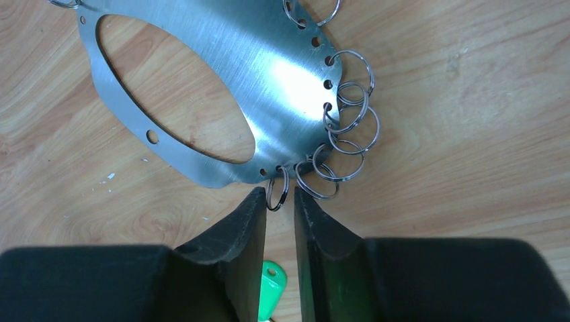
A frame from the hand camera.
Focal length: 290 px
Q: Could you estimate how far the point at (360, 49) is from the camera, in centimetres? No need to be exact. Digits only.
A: 12
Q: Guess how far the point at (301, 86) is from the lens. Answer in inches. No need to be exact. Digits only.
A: 5
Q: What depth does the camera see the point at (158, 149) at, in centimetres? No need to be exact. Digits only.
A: 18
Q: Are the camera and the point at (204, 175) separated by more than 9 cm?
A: yes
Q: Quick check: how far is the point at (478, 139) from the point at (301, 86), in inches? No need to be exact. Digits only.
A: 3
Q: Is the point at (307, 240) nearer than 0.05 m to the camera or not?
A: no
